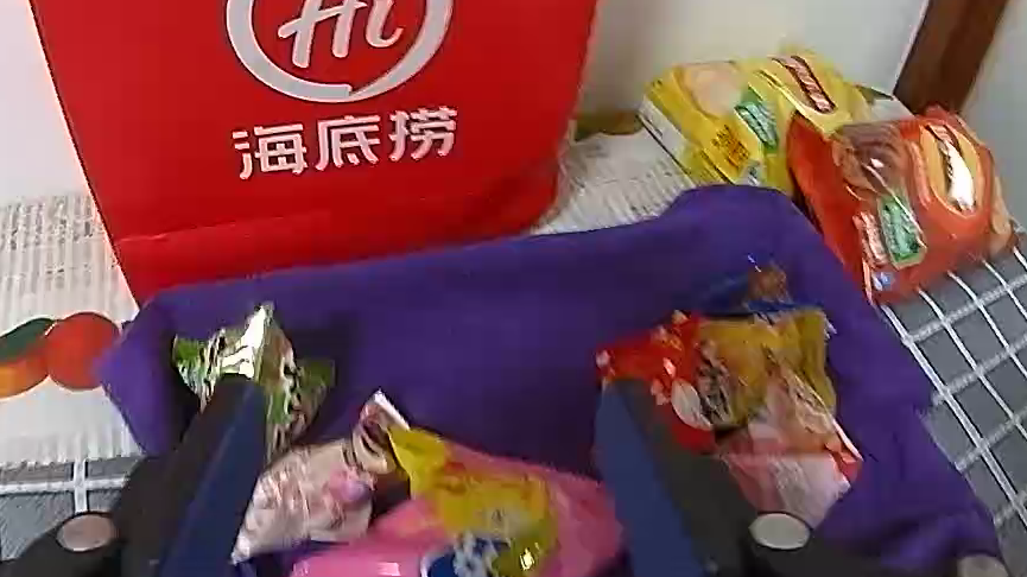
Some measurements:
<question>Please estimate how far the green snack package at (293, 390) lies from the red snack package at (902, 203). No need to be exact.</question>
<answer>343 millimetres</answer>
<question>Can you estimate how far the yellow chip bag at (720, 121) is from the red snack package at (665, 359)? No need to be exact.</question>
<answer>181 millimetres</answer>
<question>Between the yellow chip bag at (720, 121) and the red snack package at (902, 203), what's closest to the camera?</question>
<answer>the red snack package</answer>
